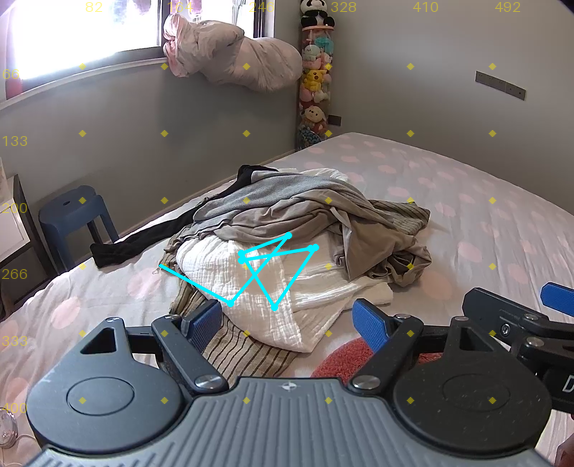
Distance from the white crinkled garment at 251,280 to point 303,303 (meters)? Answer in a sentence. Point 303,303 and the white crinkled garment at 251,280 are 0.083 m apart.
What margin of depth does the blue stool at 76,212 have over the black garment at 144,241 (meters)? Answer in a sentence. The blue stool at 76,212 is farther from the camera than the black garment at 144,241 by 0.193 m.
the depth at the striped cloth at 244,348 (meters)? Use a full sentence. The distance from the camera to the striped cloth at 244,348 comes out to 0.328 m.
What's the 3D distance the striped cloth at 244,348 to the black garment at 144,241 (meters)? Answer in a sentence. From the striped cloth at 244,348 to the black garment at 144,241 it is 0.345 m.
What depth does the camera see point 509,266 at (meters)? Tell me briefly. Point 509,266 sits 0.493 m from the camera.
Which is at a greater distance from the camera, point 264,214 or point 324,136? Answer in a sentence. Seen from the camera, of point 264,214 and point 324,136 the further one is point 324,136.
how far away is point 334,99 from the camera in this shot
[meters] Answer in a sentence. From where the picture was taken, point 334,99 is about 2.133 m away.
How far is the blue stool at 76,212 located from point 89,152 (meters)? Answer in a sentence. The actual distance between the blue stool at 76,212 and point 89,152 is close to 0.424 m.
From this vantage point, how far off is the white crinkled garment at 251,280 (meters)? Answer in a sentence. The distance from the camera to the white crinkled garment at 251,280 is 0.387 m.
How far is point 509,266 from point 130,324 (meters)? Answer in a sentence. A straight line from point 509,266 to point 130,324 would be 0.807 m long.
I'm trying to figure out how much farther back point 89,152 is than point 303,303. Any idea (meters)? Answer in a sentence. Compared with point 303,303, point 89,152 is farther from the lens by 0.556 m.
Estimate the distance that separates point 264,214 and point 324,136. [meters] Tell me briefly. The distance separating point 264,214 and point 324,136 is roughly 2.000 m.
